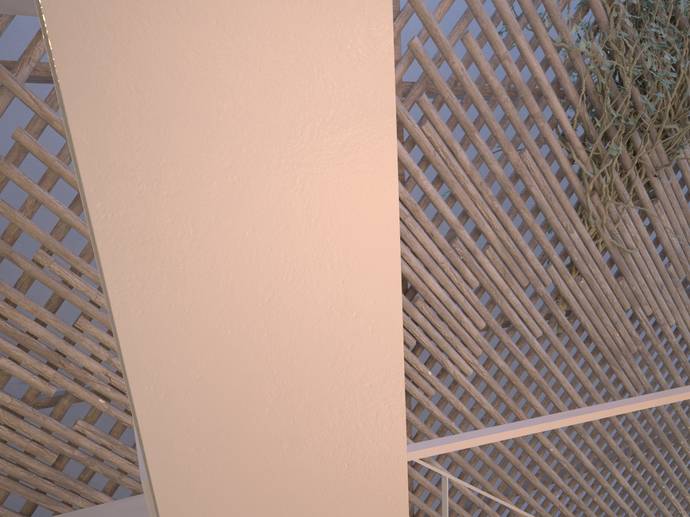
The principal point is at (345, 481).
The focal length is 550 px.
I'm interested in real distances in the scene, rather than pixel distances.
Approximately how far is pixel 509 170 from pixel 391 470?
3796 millimetres

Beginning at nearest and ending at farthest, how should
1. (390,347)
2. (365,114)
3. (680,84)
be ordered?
(365,114), (390,347), (680,84)

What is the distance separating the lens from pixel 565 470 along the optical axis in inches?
105

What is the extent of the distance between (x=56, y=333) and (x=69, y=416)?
1.44 feet

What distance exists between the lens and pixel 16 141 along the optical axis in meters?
1.29

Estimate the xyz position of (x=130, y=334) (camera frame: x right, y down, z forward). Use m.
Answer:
(-0.10, -0.07, 0.26)

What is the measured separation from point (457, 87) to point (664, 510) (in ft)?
7.72

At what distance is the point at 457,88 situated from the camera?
6.01ft

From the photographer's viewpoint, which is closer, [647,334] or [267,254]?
[267,254]

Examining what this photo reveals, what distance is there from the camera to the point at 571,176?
2.03m

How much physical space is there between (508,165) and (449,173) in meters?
2.02

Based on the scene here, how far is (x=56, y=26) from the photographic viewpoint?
0.70 feet

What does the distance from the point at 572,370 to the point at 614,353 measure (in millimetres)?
245

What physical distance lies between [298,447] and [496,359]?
1.98 metres

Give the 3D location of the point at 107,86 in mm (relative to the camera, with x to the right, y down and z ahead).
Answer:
(-97, -161, 226)

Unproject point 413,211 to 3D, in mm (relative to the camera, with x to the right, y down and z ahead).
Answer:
(220, -871, 1787)

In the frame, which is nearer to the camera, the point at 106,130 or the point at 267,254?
the point at 106,130

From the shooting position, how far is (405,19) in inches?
64.7

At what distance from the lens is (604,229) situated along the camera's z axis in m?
2.18

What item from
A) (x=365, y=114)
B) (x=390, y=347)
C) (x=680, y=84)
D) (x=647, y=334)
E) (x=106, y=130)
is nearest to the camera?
(x=106, y=130)

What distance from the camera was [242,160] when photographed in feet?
0.83

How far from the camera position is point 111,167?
24cm

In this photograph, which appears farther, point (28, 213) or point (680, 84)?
point (680, 84)
